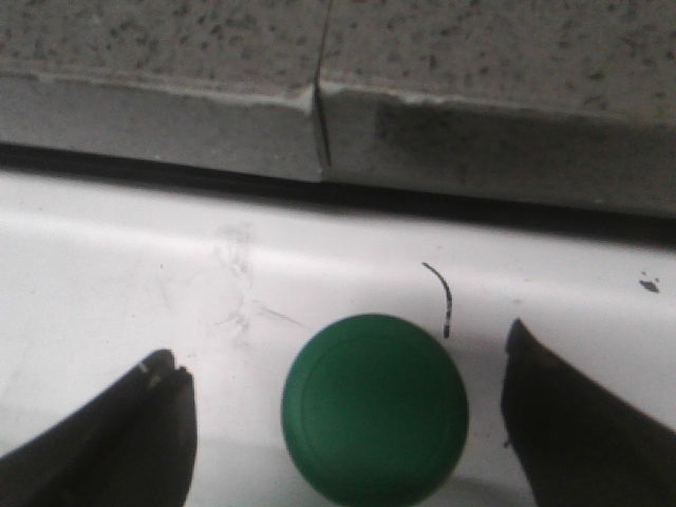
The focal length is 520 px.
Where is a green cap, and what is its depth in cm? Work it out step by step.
Location: (374, 411)
Endpoints: (281, 410), (468, 410)
Size in the image = 468 - 281 = 187 px
Physical size: about 3.8 cm
Depth = focal length * physical size / size in the image = 520 * 3.8 / 187 = 10.6 cm
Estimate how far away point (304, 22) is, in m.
0.109
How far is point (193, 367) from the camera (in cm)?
18.3
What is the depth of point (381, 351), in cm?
10.8
